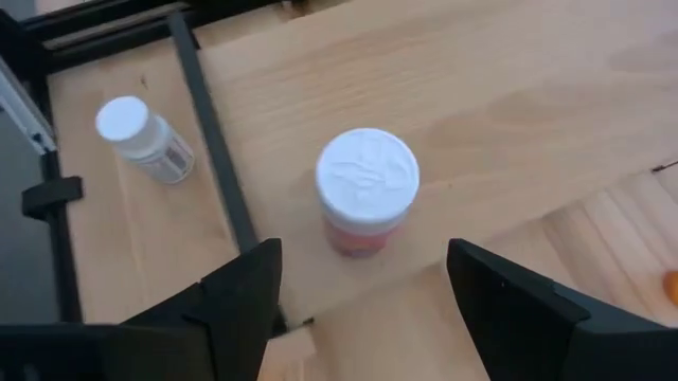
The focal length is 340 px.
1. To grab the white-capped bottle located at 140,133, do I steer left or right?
left
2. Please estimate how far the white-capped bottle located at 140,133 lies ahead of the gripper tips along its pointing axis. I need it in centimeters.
about 19.1cm
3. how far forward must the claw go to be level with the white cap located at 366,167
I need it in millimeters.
about 28mm
